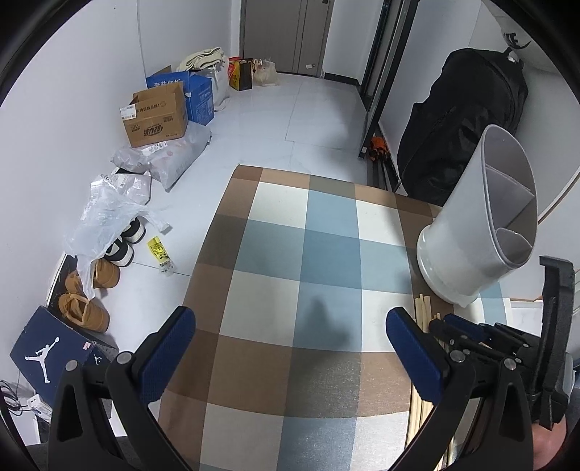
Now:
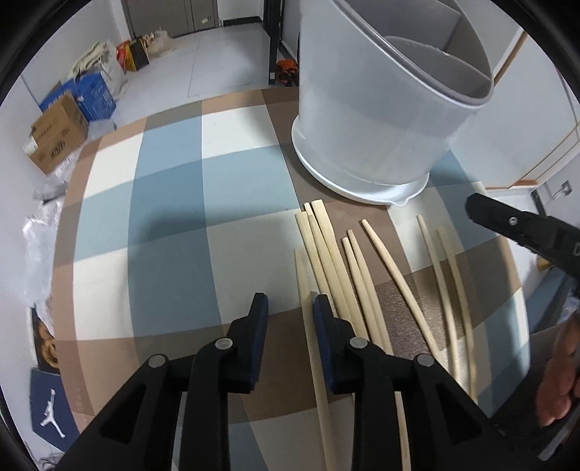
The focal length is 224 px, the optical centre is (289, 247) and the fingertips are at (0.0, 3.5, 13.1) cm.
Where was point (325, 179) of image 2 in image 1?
[431, 281]
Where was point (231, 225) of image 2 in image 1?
[375, 293]
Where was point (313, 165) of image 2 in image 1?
[427, 270]
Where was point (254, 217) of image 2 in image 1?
[389, 292]
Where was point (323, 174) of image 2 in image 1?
[430, 277]
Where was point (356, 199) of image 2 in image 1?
[440, 296]
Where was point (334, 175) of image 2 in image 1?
[436, 280]
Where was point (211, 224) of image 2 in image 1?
[364, 288]
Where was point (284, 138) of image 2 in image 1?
[410, 244]
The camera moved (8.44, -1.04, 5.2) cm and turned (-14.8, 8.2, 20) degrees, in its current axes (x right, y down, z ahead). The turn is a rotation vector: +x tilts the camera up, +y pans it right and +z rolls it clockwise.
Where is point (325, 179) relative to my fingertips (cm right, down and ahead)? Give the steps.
Same point in image 1: (431, 281)
Lens distortion: too large to triangulate
Depth: about 14.2 cm
Right of the camera: about 2.4 cm
Down from the camera: about -4.5 cm
Offset = (right, down, depth) - fingertips = (2.4, -4.5, 14.2) - (0.0, 3.5, 13.1) = (2.4, -8.0, 1.1) cm
If I closed now, would that point be between the fingertips? no
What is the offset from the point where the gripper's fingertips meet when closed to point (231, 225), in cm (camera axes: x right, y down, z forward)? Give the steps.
Same point in image 1: (375, 293)
Lens distortion: too large to triangulate
Depth: about 14.5 cm
Right of the camera = (x - centre x) * depth / focal length = (231 - 289) * 14.5 / 224 = -3.8 cm
Down from the camera = (y - centre y) * depth / focal length = (225 - 247) * 14.5 / 224 = -1.4 cm
Offset = (right, down, depth) - fingertips = (-3.8, -1.4, 14.5) - (0.0, 3.5, 13.1) = (-3.8, -4.9, 1.4) cm
If I closed now, would that point be between the fingertips? no
